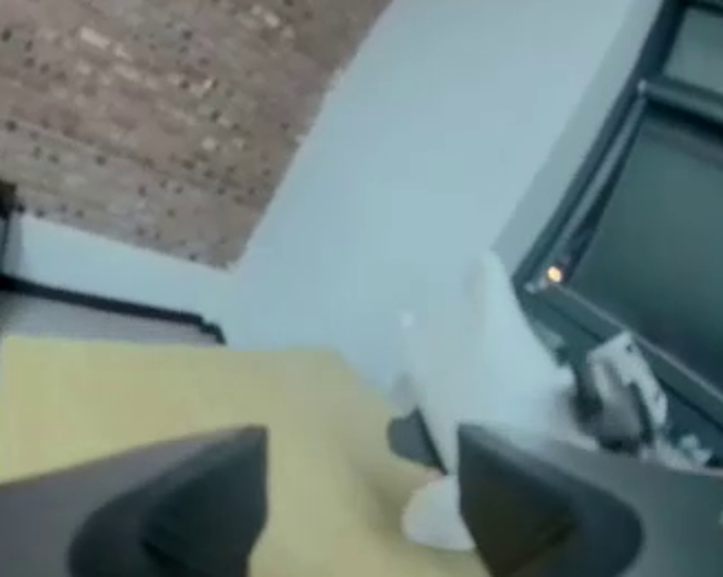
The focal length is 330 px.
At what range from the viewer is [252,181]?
1558 mm

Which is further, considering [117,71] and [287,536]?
[117,71]

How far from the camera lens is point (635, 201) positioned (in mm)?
987

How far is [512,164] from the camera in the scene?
84.2cm

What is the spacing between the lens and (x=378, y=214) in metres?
1.141

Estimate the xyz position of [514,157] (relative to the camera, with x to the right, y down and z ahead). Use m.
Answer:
(0.431, -0.363, 0.840)

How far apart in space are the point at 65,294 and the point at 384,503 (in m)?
1.680

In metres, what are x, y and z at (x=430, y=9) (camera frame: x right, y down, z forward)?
(0.308, -1.216, 1.159)

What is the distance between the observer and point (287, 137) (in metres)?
1.525

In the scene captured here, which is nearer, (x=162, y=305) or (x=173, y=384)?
(x=173, y=384)

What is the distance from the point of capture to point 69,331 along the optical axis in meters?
1.191

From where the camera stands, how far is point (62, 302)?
1273 mm

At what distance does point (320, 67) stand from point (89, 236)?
4.401 feet

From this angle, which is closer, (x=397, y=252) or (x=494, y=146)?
(x=494, y=146)

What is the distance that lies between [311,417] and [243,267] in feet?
4.492

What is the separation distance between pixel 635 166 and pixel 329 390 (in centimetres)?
127.8

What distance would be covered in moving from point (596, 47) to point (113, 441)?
1333mm

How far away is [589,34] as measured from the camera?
71.1 centimetres

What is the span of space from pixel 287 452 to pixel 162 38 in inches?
58.36

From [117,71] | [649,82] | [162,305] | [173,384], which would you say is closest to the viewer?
[173,384]

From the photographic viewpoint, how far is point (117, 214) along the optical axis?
1.266 meters

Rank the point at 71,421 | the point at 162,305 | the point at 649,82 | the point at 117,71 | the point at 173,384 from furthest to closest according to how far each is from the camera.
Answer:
the point at 162,305 > the point at 117,71 > the point at 649,82 > the point at 173,384 > the point at 71,421

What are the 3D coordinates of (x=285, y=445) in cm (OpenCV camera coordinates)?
(-10.2, 21.5, 42.6)
